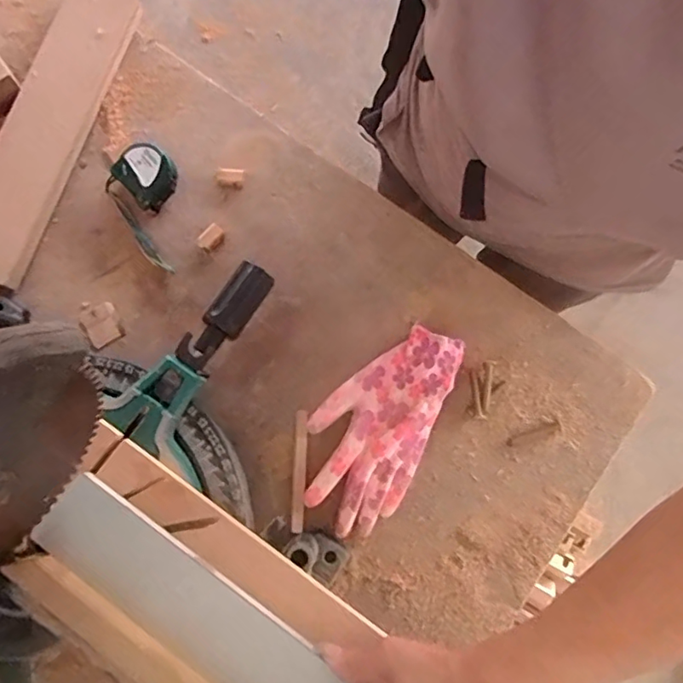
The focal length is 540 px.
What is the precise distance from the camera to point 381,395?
53.5cm

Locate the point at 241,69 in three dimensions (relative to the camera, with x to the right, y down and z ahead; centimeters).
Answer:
(-30.5, -82.9, 165.3)

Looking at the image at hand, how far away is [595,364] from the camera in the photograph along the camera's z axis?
569 millimetres

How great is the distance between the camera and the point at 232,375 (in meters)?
0.555

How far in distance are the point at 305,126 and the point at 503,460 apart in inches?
51.52

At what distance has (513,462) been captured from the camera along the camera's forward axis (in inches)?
21.45

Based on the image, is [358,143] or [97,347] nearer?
[97,347]

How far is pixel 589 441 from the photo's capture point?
55.2cm

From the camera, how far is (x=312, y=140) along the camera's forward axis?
1.567 m

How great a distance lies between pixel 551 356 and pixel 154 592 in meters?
0.431

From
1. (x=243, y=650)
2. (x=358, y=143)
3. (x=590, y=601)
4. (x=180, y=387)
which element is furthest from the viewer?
(x=358, y=143)

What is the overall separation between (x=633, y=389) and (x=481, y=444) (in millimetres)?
171

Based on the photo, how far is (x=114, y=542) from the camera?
0.429 meters

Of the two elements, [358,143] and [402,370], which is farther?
[358,143]

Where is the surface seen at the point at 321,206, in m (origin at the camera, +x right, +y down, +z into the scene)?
(-0.022, -0.150, 0.603)

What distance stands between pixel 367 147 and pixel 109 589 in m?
1.380

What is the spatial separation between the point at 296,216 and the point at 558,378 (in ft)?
1.080

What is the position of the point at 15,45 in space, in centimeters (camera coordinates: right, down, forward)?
(-39.1, -35.5, 65.0)

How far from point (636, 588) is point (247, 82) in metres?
1.665

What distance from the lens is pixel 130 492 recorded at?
44.9 cm

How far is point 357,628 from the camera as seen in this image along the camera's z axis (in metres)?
0.418

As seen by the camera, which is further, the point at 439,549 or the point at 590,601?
the point at 439,549

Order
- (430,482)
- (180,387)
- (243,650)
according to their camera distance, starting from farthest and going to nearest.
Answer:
(430,482) → (180,387) → (243,650)
